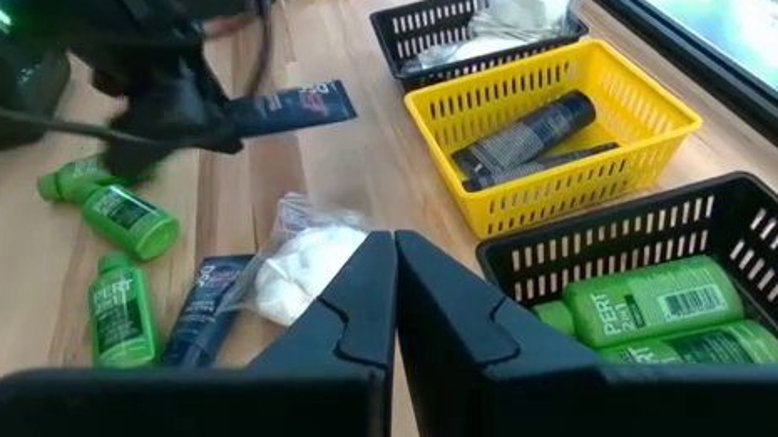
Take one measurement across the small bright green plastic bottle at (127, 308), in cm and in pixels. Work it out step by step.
Physical size ≈ 3.7 cm
Edges: (90, 312), (149, 307)
Size in pixels = √((149 - 90)² + (312 - 307)²) = 59 px
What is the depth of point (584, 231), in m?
0.284
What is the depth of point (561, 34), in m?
0.435
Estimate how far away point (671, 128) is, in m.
0.331
